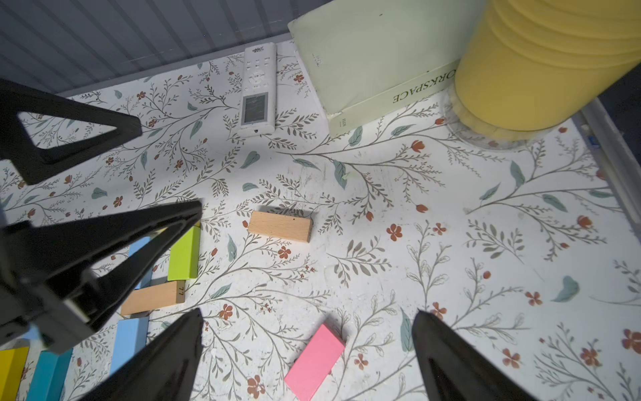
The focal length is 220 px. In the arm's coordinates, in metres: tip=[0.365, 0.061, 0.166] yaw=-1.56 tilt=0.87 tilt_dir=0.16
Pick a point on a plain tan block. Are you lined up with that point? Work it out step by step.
Plain tan block: pixel (270, 224)
Where the gripper would land, going straight down: (339, 308)
Gap right in the image ≈ -0.077 m
Gap up in the image ≈ 0.085 m
Image right, in the arm's axes = (cos(yaw), sin(yaw)) = (cos(-1.56), sin(-1.56)) = (0.011, -1.000)
Image up, in the arm's axes = (-sin(yaw), cos(yaw)) = (1.000, 0.011)
Move = gap right * image right + gap up * image up = -0.077 * (0.011, -1.000) + 0.085 * (1.000, 0.011) = (0.084, 0.078) m
Goal = tip + move = (0.365, 0.061) + (0.084, 0.078) = (0.449, 0.139) m
Distance to move = sqrt(0.084^2 + 0.078^2) = 0.115 m
Lined up (within 0.02 m)? 0.115 >= 0.02, so no
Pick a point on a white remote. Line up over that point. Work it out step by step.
White remote: pixel (259, 71)
Where the gripper would land, going straight down: (339, 308)
Gap right in the image ≈ -0.107 m
Gap up in the image ≈ 0.310 m
Image right, in the arm's axes = (cos(yaw), sin(yaw)) = (cos(-1.56), sin(-1.56)) = (0.011, -1.000)
Image up, in the arm's axes = (-sin(yaw), cos(yaw)) = (1.000, 0.011)
Move = gap right * image right + gap up * image up = -0.107 * (0.011, -1.000) + 0.310 * (1.000, 0.011) = (0.309, 0.110) m
Goal = tip + move = (0.365, 0.061) + (0.309, 0.110) = (0.674, 0.171) m
Distance to move = sqrt(0.309^2 + 0.110^2) = 0.328 m
Lined up already (within 0.02 m)? 0.328 >= 0.02, so no
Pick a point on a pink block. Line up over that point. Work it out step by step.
Pink block: pixel (310, 369)
Where the gripper would land, going straight down: (339, 308)
Gap right in the image ≈ -0.028 m
Gap up in the image ≈ -0.049 m
Image right, in the arm's axes = (cos(yaw), sin(yaw)) = (cos(-1.56), sin(-1.56)) = (0.011, -1.000)
Image up, in the arm's axes = (-sin(yaw), cos(yaw)) = (1.000, 0.011)
Move = gap right * image right + gap up * image up = -0.028 * (0.011, -1.000) + (-0.049) * (1.000, 0.011) = (-0.049, 0.027) m
Goal = tip + move = (0.365, 0.061) + (-0.049, 0.027) = (0.316, 0.088) m
Distance to move = sqrt((-0.049)^2 + 0.027^2) = 0.056 m
Lined up already (within 0.02 m)? 0.056 >= 0.02, so no
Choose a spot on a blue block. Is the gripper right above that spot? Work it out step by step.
Blue block: pixel (52, 366)
Where the gripper would land, going straight down: (339, 308)
Gap right in the image ≈ -0.339 m
Gap up in the image ≈ -0.062 m
Image right, in the arm's axes = (cos(yaw), sin(yaw)) = (cos(-1.56), sin(-1.56)) = (0.011, -1.000)
Image up, in the arm's axes = (-sin(yaw), cos(yaw)) = (1.000, 0.011)
Move = gap right * image right + gap up * image up = -0.339 * (0.011, -1.000) + (-0.062) * (1.000, 0.011) = (-0.066, 0.338) m
Goal = tip + move = (0.365, 0.061) + (-0.066, 0.338) = (0.299, 0.399) m
Distance to move = sqrt((-0.066)^2 + 0.338^2) = 0.344 m
Lined up (within 0.02 m)? 0.344 >= 0.02, so no
